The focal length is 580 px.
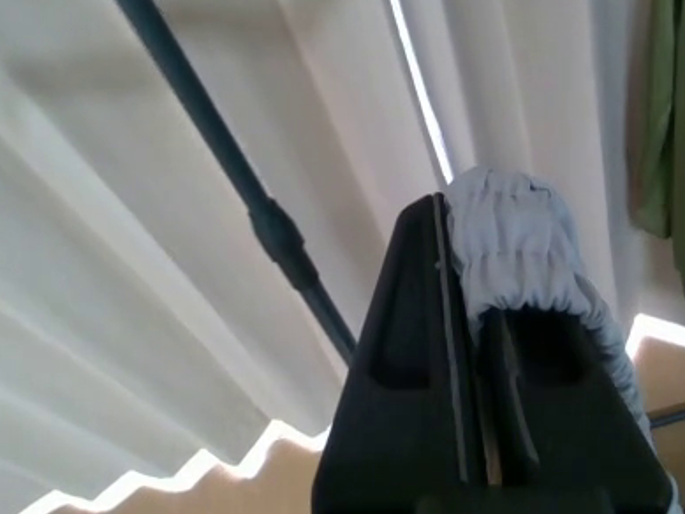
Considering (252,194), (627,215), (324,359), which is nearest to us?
(252,194)

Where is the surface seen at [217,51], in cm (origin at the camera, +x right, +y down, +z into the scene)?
(-12.7, -21.3, 60.5)

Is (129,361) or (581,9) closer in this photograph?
(581,9)

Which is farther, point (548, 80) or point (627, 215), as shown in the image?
point (627, 215)

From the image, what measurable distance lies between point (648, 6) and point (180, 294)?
73.6 centimetres

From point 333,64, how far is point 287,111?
0.080 meters

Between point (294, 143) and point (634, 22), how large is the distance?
1.403ft

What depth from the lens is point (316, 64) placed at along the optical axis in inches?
26.30

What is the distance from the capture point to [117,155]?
2.290ft

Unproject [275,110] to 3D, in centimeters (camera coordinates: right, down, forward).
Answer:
(-7.6, -17.3, 67.9)

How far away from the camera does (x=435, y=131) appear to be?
2.265 feet

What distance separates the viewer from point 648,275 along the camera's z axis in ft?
3.226

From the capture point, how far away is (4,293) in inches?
33.05

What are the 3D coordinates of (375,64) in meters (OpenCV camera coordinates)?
(0.039, -0.215, 0.631)

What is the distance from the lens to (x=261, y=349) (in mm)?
1013

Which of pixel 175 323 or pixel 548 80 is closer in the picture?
pixel 548 80

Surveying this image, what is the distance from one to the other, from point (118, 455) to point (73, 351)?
38.8cm

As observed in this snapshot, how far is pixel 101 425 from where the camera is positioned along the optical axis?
3.790 ft

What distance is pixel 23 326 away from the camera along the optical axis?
0.901 metres

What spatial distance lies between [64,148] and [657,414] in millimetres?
1075

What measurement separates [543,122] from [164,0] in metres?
0.469

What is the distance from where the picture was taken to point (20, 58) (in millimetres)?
596

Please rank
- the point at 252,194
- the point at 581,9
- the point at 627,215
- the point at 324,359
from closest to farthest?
1. the point at 252,194
2. the point at 581,9
3. the point at 627,215
4. the point at 324,359
